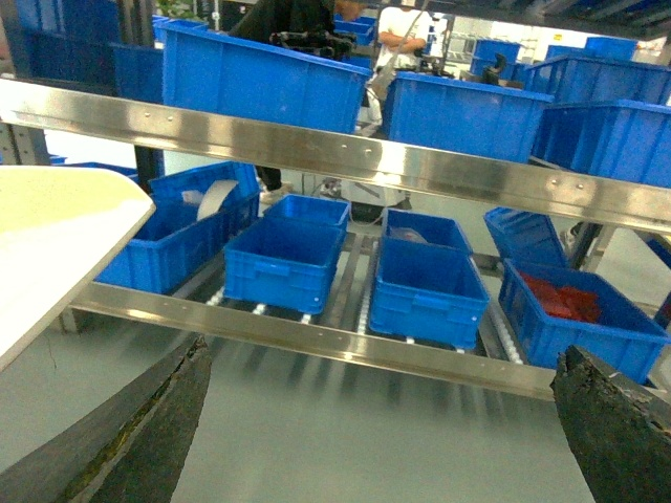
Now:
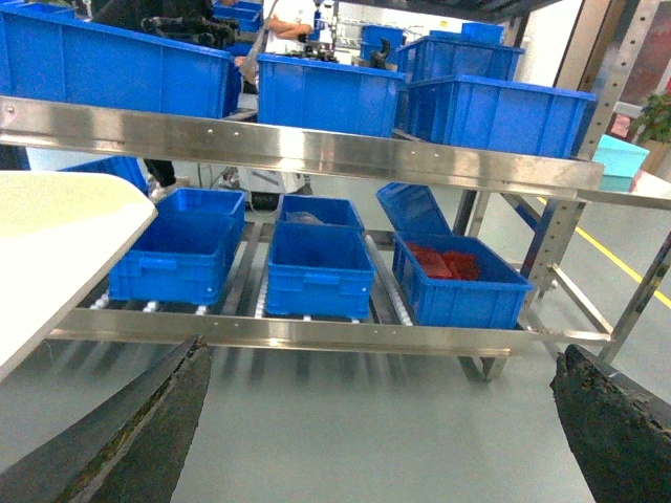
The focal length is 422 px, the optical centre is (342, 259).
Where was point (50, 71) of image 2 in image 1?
[206, 84]
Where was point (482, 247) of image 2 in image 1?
[606, 286]
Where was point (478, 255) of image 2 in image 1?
[600, 294]
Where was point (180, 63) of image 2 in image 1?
[322, 78]
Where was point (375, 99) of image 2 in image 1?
[516, 121]
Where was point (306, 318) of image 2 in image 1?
[409, 340]
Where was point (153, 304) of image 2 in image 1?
[262, 307]
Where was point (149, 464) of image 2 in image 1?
on the gripper
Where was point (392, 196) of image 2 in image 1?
[504, 220]
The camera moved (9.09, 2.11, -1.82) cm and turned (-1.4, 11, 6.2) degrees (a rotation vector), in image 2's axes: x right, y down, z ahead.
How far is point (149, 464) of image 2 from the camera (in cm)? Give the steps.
Match in image 1: it moves with the camera, so can't triangulate
Depth ≈ 7.7 cm
